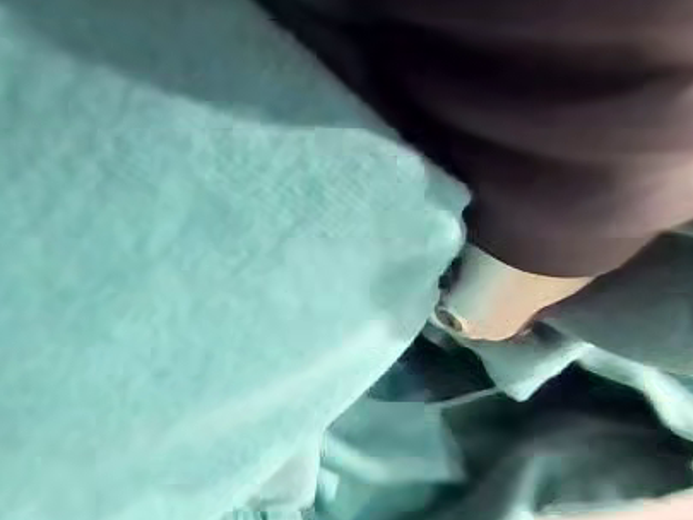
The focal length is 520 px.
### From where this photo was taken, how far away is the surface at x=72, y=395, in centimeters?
6.8

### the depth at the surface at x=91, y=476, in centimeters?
7.5

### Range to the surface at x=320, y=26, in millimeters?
70

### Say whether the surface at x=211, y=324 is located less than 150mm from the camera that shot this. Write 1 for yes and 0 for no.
1

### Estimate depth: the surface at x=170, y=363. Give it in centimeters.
7.2

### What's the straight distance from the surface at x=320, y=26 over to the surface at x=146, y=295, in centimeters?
4.3

